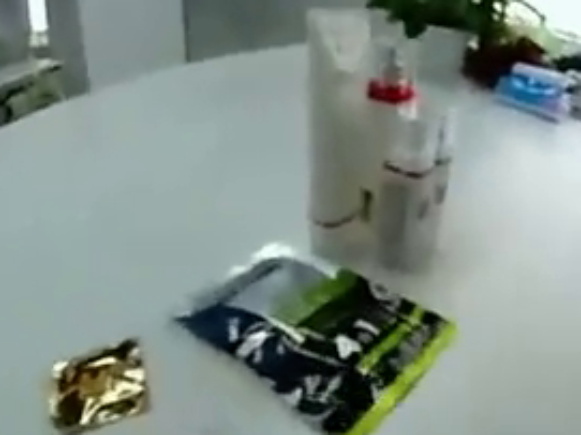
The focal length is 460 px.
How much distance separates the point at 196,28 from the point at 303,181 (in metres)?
3.210

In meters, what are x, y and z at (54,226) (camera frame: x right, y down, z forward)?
(-0.242, -0.005, 0.428)

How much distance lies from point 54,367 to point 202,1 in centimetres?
338.5

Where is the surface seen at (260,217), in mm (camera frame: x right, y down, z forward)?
(-26, 0, 407)

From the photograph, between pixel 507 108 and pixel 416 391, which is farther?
pixel 507 108

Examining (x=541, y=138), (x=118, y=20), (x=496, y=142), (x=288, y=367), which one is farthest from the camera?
(x=118, y=20)

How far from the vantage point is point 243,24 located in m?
3.054

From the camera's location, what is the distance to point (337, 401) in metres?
0.229

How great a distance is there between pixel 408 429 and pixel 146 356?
164 millimetres

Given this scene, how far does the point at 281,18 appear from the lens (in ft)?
9.481

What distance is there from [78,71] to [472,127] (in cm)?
249.8

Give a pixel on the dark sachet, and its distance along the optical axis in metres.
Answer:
(318, 343), 0.265 metres

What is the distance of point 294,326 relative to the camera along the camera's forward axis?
27.8cm

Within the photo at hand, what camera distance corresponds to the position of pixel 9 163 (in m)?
0.633

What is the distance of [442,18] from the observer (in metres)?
0.892

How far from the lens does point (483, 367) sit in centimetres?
24.9

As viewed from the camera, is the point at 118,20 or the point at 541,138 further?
the point at 118,20

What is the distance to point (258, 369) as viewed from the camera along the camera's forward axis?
0.251m
